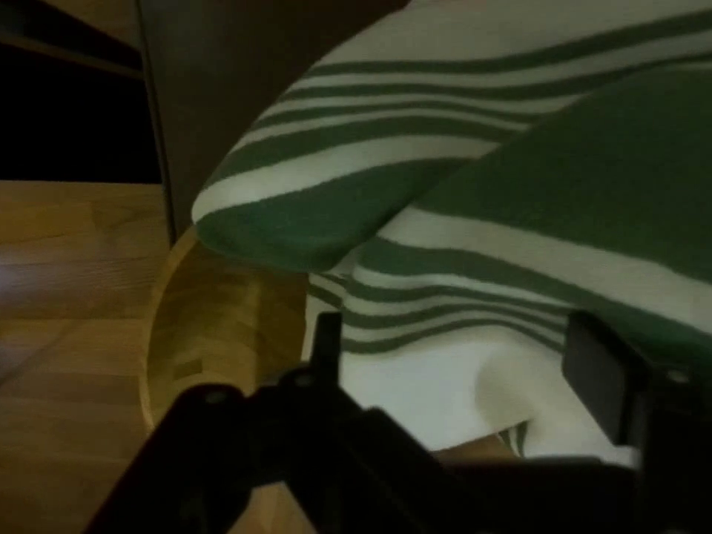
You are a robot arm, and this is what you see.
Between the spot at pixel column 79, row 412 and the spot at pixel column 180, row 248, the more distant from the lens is the spot at pixel column 79, row 412.
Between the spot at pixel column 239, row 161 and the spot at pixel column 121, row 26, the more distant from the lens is the spot at pixel column 121, row 26.
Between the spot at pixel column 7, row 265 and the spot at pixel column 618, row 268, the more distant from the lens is the spot at pixel column 7, row 265.
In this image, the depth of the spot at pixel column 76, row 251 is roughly 109 centimetres.
